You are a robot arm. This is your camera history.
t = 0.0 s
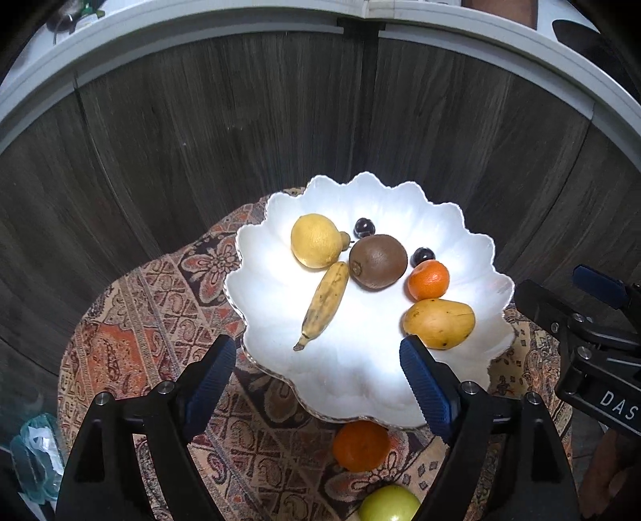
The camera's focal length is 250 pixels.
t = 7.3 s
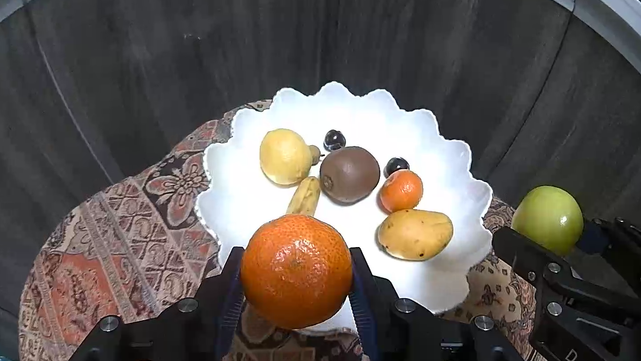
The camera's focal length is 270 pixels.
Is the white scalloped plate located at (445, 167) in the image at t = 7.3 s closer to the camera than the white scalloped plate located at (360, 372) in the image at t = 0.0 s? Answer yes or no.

No

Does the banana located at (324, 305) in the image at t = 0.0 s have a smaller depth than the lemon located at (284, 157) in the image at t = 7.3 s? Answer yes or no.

Yes

